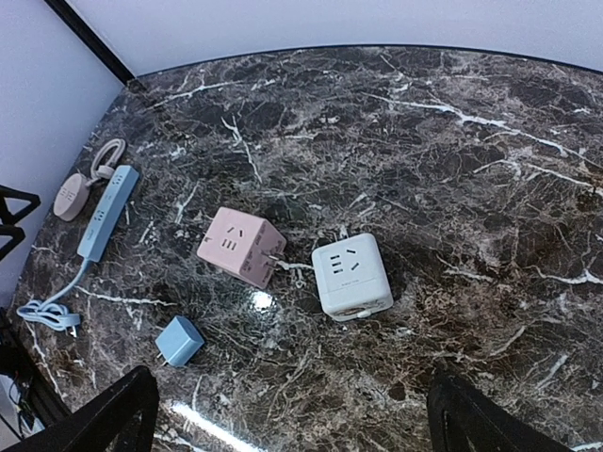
viewer distance to the pink cube near column 239, row 240:
31 cm
the light-blue charger block-the white plug cube near column 354, row 291 closer to camera:
The white plug cube
true width of the pink cube near column 239, row 240:
7 cm
width of the white plug cube near column 354, row 291 in scene:
6 cm
